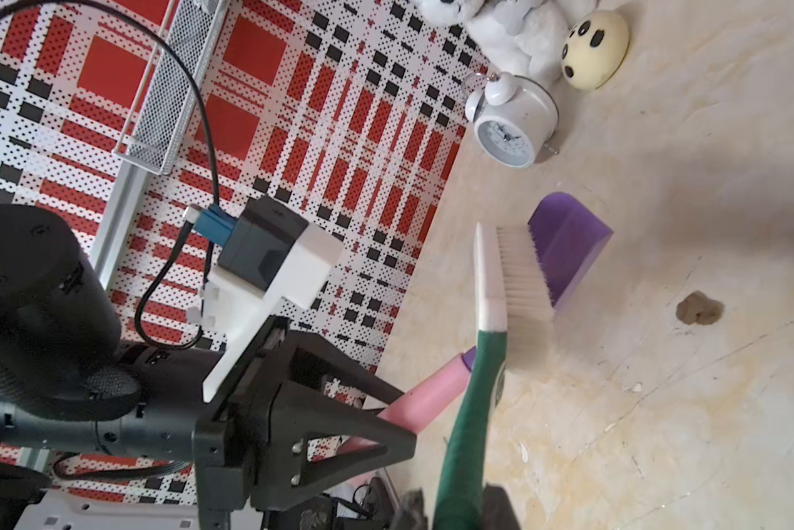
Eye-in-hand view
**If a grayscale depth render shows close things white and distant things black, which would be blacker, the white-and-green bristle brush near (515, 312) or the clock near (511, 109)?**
the clock

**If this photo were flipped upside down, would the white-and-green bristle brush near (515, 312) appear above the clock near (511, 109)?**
yes

